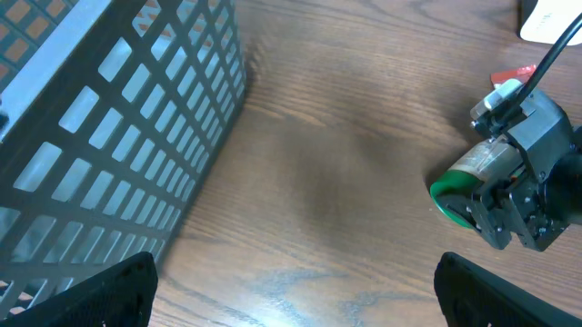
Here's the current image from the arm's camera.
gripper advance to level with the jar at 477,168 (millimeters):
176
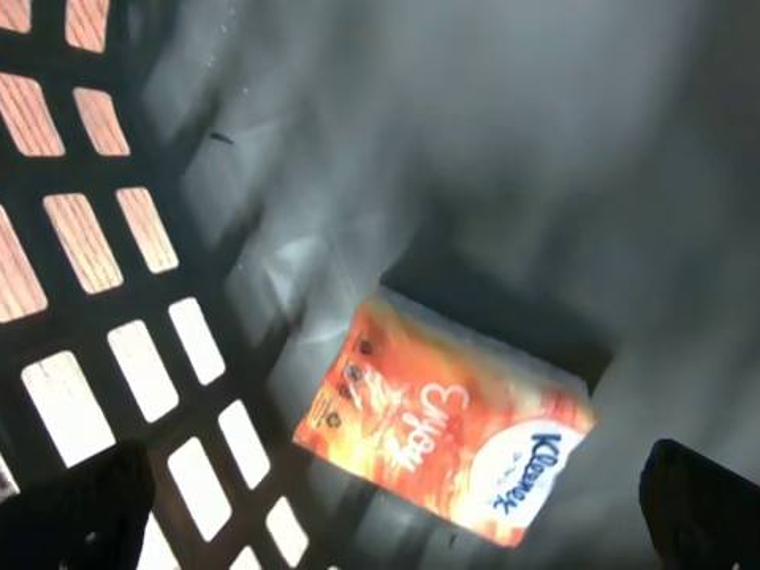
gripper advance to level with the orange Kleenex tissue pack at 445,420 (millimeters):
39
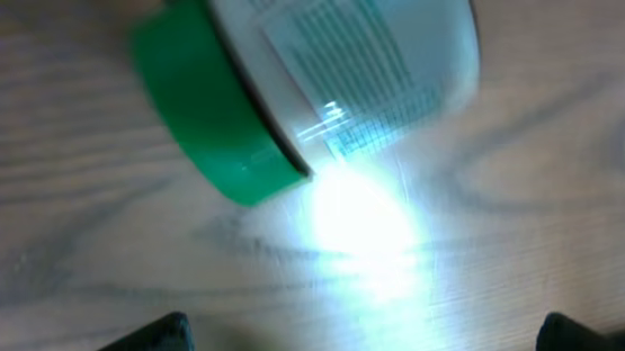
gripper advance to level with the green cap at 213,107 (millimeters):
18
